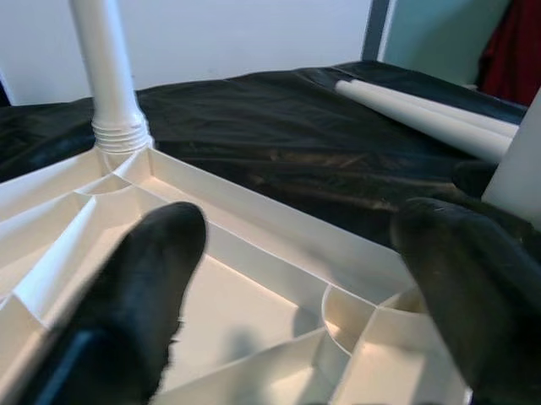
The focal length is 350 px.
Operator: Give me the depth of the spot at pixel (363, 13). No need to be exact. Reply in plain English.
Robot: Around 837 mm.
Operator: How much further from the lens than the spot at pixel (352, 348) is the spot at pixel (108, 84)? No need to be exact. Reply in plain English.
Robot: 88 mm, approximately.
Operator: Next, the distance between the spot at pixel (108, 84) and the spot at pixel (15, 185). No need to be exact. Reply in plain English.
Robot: I get 103 mm.
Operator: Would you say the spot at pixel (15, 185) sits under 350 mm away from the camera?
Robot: Yes
